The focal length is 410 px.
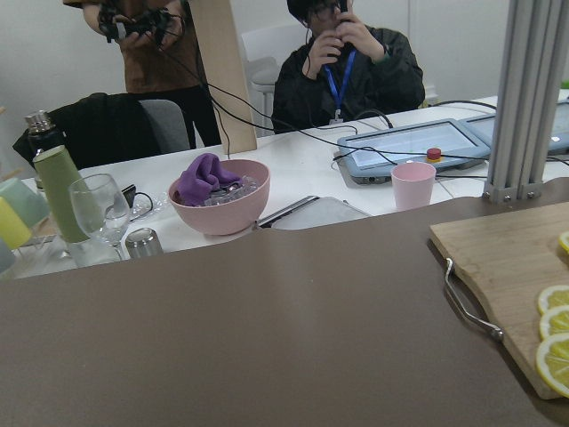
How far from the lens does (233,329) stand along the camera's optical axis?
1.451 ft

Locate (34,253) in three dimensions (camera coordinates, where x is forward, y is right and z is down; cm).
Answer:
(80.7, -49.1, 7.5)

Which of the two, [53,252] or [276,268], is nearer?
[276,268]

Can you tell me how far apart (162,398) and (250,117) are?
844mm

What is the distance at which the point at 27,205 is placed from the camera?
763 millimetres

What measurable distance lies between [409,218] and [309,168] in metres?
0.461

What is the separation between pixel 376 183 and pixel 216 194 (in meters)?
0.341

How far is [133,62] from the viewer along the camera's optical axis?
1.413 metres

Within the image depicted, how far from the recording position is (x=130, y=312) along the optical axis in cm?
48.9

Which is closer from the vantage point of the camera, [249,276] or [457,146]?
[249,276]

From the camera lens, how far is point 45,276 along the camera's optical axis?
0.581 m

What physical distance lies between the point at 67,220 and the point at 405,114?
3.087 feet

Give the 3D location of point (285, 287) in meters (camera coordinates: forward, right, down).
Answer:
(0.486, 0.001, 0.085)

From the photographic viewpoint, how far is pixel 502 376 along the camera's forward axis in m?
0.348

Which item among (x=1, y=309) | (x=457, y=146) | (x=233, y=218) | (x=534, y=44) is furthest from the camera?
(x=457, y=146)

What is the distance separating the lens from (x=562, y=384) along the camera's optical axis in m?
0.313

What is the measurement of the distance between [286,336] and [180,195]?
42.5 cm

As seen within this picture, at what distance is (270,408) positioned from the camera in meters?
0.357

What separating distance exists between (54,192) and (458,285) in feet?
1.928

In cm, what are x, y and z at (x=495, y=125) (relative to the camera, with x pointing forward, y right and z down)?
(52.5, 26.7, -11.4)

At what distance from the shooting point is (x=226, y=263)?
1.776 feet

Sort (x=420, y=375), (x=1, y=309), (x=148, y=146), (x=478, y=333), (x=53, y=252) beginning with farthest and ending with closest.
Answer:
1. (x=148, y=146)
2. (x=53, y=252)
3. (x=1, y=309)
4. (x=478, y=333)
5. (x=420, y=375)
